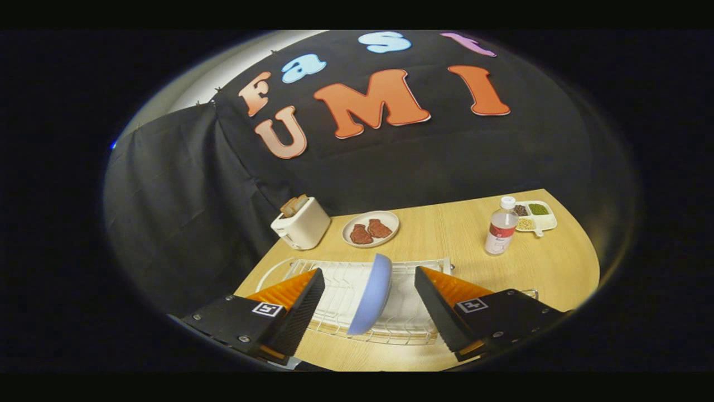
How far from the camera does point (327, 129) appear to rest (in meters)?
0.608

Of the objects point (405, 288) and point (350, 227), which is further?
point (350, 227)

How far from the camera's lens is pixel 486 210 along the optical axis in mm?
491

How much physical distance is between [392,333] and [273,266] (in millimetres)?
508

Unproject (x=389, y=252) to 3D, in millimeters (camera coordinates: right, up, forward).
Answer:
(77, -143, 496)

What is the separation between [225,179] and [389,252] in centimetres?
94.9

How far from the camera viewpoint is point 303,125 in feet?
2.027

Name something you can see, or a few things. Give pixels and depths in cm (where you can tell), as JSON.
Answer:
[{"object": "divided snack tray", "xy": [536, 215]}, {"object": "white wire dish rack", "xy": [341, 279]}, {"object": "basket", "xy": [529, 291]}, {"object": "blue plate", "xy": [371, 296]}, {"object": "water bottle", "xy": [502, 225]}, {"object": "white toaster", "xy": [300, 224], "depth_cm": 57.3}]

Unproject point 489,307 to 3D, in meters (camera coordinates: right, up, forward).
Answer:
(0.062, -0.056, 0.060)

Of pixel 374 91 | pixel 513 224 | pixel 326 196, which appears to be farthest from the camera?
pixel 326 196

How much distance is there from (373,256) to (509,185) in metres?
0.585

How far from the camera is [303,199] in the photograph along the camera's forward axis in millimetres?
643

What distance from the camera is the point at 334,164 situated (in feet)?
2.308

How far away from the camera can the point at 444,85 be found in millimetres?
392

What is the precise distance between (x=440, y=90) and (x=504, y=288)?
63.4 centimetres

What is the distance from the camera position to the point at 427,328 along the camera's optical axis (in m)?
0.267

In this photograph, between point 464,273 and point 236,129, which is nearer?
point 464,273

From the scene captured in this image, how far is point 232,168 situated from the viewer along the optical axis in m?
0.815
